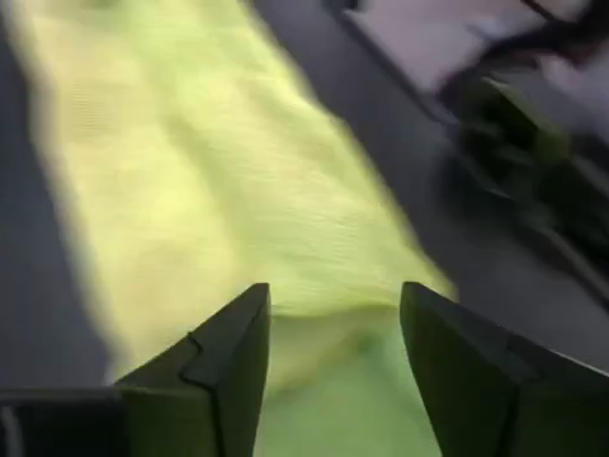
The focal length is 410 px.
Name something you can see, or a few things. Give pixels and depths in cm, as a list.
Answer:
- yellow-green strip [222,191]: 16.7 cm

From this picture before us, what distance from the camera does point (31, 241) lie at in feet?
0.56

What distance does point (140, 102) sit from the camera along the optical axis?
0.681 ft

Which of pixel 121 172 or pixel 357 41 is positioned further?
pixel 357 41

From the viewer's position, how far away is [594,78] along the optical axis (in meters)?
0.53

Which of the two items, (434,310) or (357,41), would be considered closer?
(434,310)

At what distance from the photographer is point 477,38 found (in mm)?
671

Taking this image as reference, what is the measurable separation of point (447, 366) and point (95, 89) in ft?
0.71

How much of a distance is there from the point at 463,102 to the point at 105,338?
0.18 metres

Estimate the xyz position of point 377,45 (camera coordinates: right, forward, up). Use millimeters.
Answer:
(46, 257, 114)

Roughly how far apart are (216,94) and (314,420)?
157mm

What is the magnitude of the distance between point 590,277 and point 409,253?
8.2cm

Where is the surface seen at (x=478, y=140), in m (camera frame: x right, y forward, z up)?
(0.084, 0.199, 0.043)

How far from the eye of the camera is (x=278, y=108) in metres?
0.20

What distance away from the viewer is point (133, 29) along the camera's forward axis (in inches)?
9.49

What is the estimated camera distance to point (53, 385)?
0.464ft

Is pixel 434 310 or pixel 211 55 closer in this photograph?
pixel 434 310

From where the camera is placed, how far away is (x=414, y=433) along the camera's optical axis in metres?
0.13
